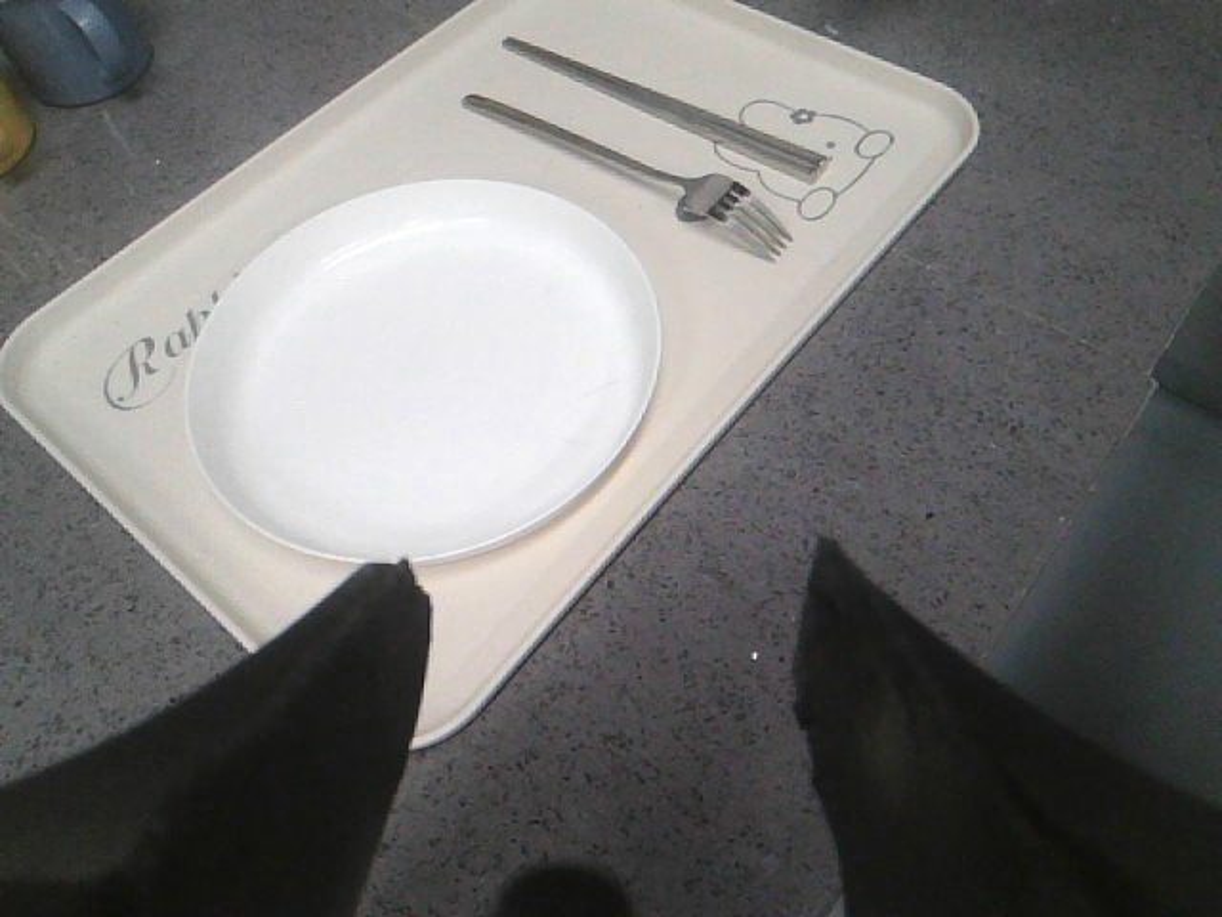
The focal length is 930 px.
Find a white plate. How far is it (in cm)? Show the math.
Position in the image: (426, 367)
Edges: (191, 370), (655, 370)
Size in the image = 655 − 191 = 464 px
True size ≈ 18.1 cm
Distance from the camera = focal length × true size / size in the image = 930 × 18.1 / 464 = 36.3 cm
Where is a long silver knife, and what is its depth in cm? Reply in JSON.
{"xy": [787, 157], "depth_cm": 43.2}
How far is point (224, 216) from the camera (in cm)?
44.0
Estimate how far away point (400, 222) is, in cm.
41.8
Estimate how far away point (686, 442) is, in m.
0.35
